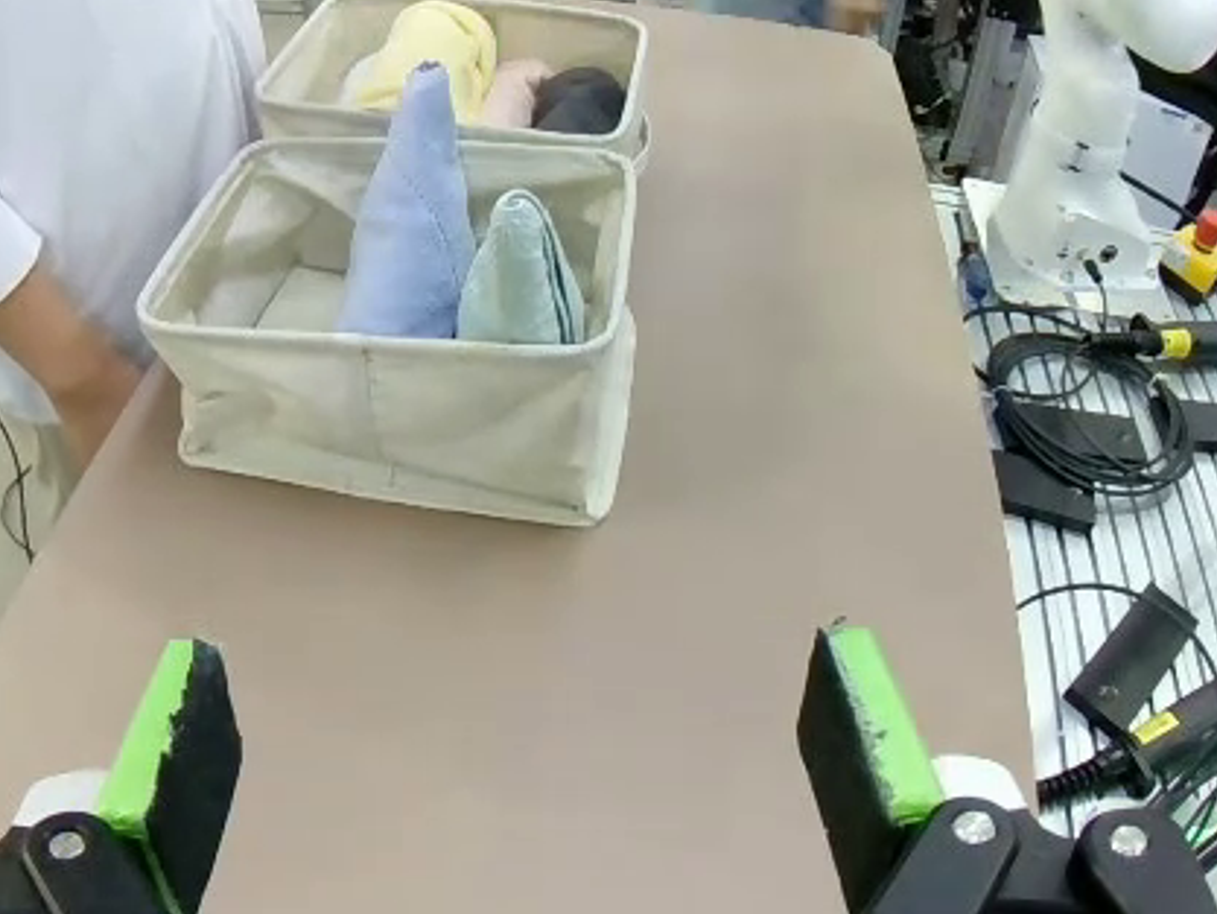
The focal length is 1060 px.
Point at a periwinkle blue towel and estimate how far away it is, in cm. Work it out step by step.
Pixel: (415, 243)
Edges: (367, 194), (468, 212)
Span in the image = sqrt((468 - 367)^2 + (212 - 194)^2) = 103 px
Actual span: about 6.5 cm
Distance from the camera = focal length * actual span / span in the image = 1060 * 6.5 / 103 = 66.9 cm
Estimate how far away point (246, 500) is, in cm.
64.4
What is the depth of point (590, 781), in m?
0.510
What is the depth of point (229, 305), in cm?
73.6
